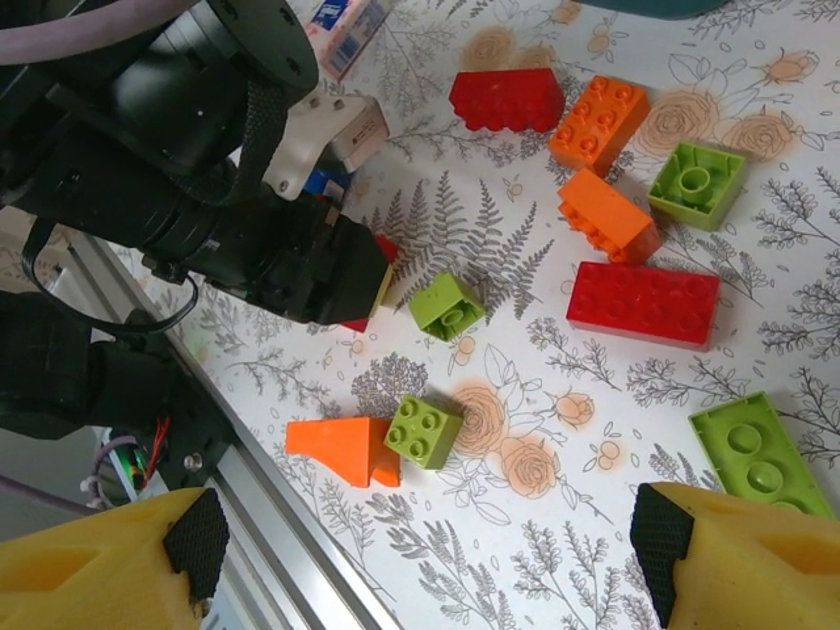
**Question:** Would pushing the green brick at (696, 189) toward the gripper mean moving it leftward in the camera's view?
**Answer:** yes

**Question:** If the gripper visits the orange lego at (610, 110) and then comes home, is the outward part of the trip rightward as seen from the wrist camera?
**Answer:** yes

